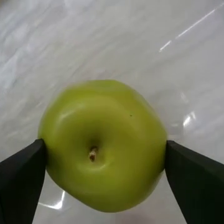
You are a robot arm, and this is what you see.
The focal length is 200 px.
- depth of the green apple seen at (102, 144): 10 cm.
